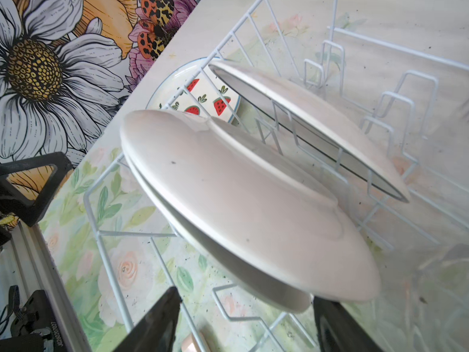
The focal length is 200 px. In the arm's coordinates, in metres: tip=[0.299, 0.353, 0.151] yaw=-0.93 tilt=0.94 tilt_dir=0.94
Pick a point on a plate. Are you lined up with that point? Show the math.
Plate: at (261, 88)
Going straight down, the gripper lands at: (294, 286)
Gap right in the image ≈ 0.021 m, after correcting for the viewing angle (in raw pixels, the point is left of the landing spot)
Gap up in the image ≈ 0.087 m
Image right, in the arm's axes = (cos(yaw), sin(yaw)) = (cos(-0.93), sin(-0.93)) = (0.598, -0.802)
Image up, in the arm's axes = (-sin(yaw), cos(yaw)) = (0.802, 0.598)
Move = gap right × image right + gap up × image up = 0.021 × (0.598, -0.802) + 0.087 × (0.802, 0.598) = (0.082, 0.035) m
New position = tip + move = (0.299, 0.353) + (0.082, 0.035) = (0.381, 0.388) m
Distance to move = √(0.082² + 0.035²) = 0.089 m
Lined up (within 0.02 m)? 0.089 ≥ 0.02, so no
